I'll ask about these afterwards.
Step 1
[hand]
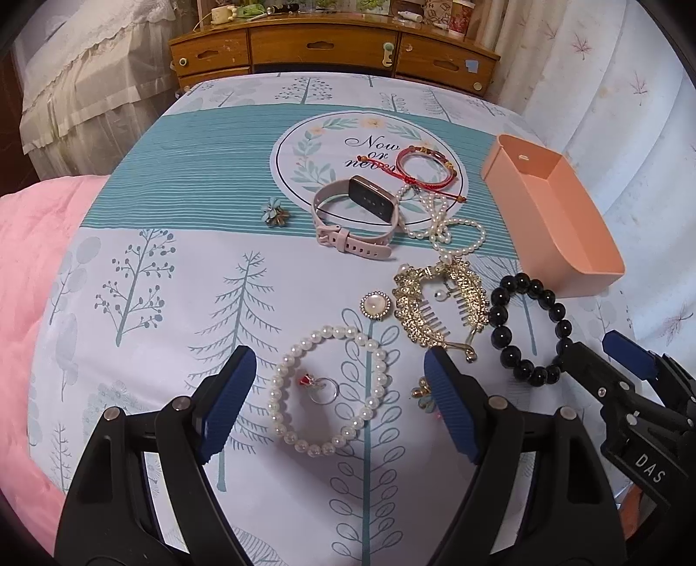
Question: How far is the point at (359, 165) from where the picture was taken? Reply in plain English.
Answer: I'd say 9.6 in.

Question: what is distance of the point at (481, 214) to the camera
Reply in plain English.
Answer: The depth is 8.8 in.

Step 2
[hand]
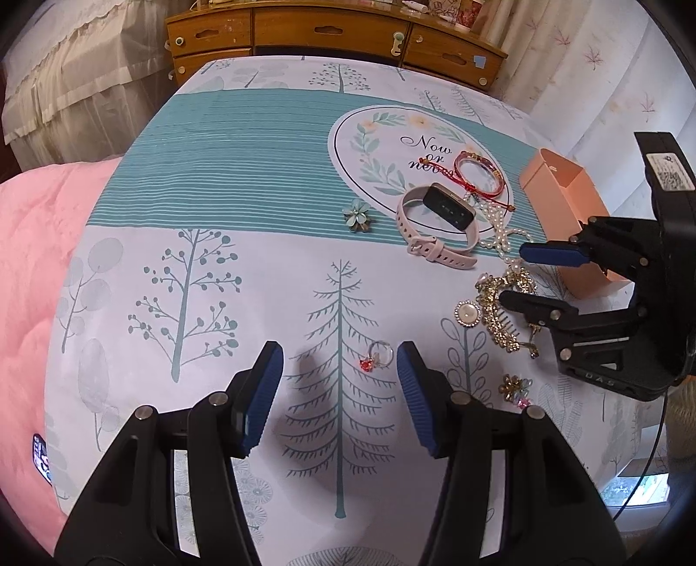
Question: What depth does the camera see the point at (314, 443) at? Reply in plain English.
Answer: Approximately 5.0 in.

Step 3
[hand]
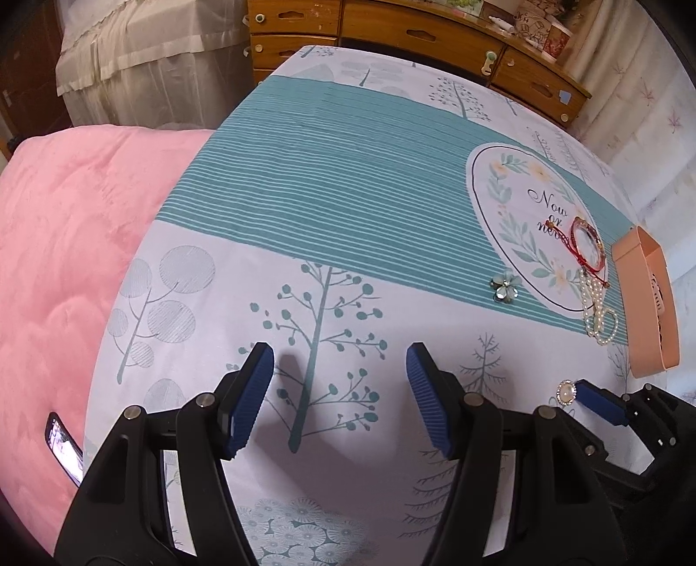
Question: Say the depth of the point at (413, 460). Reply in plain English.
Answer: It's about 4.6 in away.

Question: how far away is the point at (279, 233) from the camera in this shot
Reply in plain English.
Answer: I'd estimate 6.6 in.

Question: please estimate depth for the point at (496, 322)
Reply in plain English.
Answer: It's roughly 6.0 in from the lens.

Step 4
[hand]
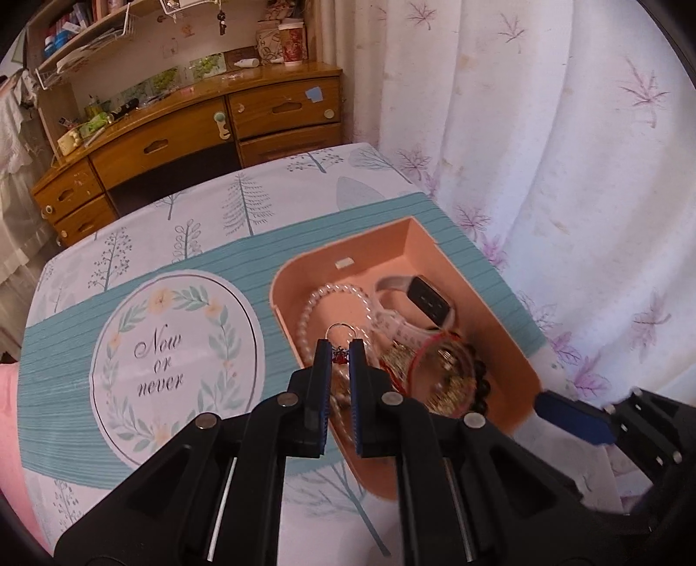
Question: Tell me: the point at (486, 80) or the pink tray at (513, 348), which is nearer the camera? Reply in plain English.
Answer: It looks like the pink tray at (513, 348) is nearer.

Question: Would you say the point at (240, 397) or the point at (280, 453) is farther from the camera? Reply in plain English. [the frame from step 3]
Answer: The point at (280, 453) is further.

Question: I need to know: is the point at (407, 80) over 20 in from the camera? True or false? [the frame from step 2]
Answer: false

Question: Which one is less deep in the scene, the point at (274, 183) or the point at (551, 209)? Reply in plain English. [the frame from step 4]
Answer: That's the point at (551, 209).

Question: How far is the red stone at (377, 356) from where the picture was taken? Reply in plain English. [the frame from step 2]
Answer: It's about 6.0 in away.

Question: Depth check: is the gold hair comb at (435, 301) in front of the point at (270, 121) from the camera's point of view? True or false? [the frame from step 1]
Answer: true

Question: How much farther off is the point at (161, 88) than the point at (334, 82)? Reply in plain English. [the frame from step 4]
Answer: Roughly 5.6 in.

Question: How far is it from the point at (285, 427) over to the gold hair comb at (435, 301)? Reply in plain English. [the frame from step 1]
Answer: Close to 5.0 in.

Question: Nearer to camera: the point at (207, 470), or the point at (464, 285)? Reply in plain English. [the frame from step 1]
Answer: The point at (207, 470) sits closer.

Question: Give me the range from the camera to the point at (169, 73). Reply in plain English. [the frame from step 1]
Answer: Roughly 27.1 in from the viewpoint.

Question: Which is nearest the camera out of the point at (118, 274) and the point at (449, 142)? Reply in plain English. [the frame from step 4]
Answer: The point at (118, 274), it seems.

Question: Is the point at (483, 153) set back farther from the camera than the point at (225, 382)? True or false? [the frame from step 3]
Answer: true

